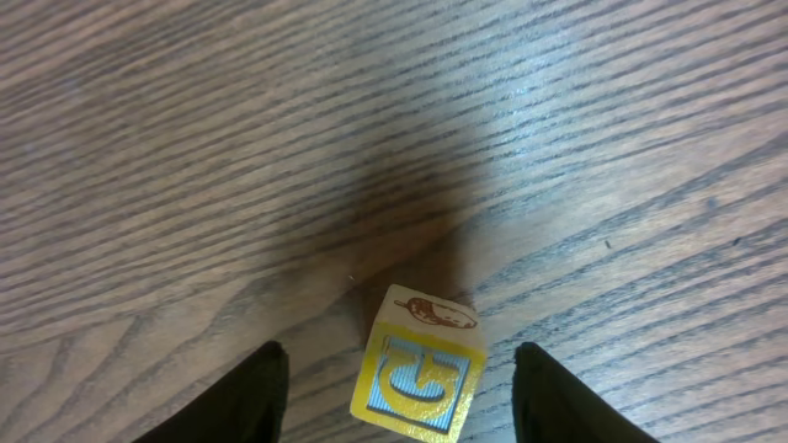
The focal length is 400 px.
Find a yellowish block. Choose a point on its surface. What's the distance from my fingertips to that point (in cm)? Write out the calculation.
Where the fingertips would meet: at (391, 364), depth: about 9.5 cm
Yellowish block: at (425, 356), depth: about 10.1 cm
Forward = object depth - fingertip depth = 10.1 - 9.5 = 0.6 cm
Right of the fingertips: about 0.8 cm
Down from the fingertips: about 0.0 cm
Total distance = sqrt(forward^2 + right^2 + down^2) = sqrt(0.6^2 + 0.8^2 + 0.0^2) = 1.0 cm
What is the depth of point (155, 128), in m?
0.134
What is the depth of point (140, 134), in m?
0.135
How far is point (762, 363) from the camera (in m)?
0.120
